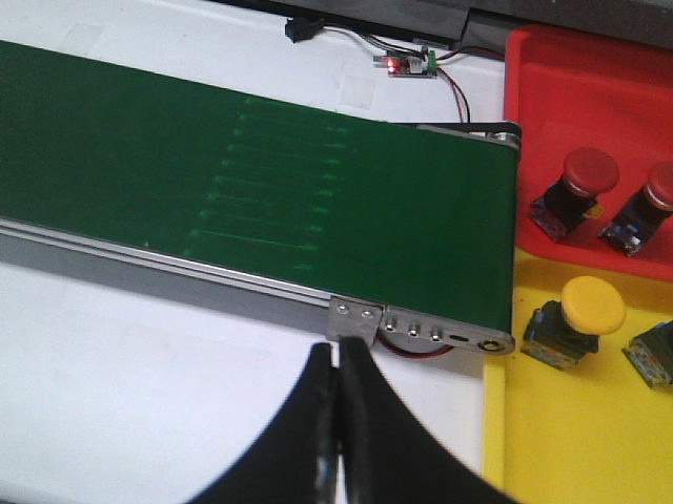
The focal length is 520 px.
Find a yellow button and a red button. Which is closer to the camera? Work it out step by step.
Yellow button: pixel (592, 303), depth: about 31.2 cm
Red button: pixel (590, 170), depth: about 36.1 cm
Compare the depths: 31.2 < 36.1
Answer: yellow button
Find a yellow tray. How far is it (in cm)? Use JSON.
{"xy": [583, 435], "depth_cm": 34.6}
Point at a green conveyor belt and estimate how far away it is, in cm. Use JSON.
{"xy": [393, 214], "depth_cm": 34.7}
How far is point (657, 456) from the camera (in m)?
0.34
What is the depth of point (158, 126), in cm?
37.2
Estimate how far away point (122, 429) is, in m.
0.33
